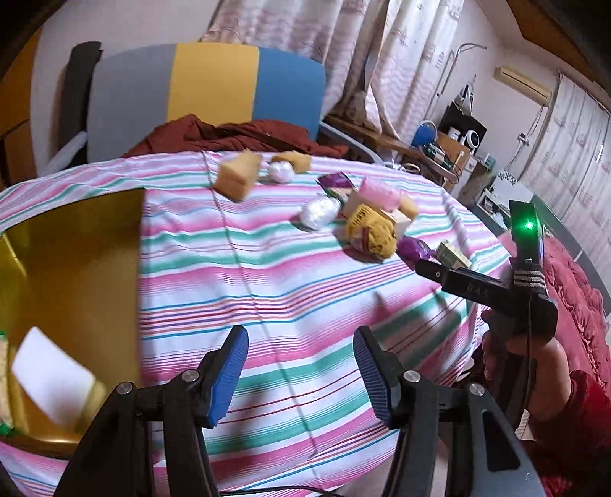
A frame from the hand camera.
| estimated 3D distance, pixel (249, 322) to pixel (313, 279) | 9.1 cm |
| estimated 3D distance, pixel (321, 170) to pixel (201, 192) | 29.3 cm |
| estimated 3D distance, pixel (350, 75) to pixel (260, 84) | 63.5 cm |
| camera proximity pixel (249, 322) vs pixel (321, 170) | Pixel (249, 322) |
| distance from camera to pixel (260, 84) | 78.7 cm |
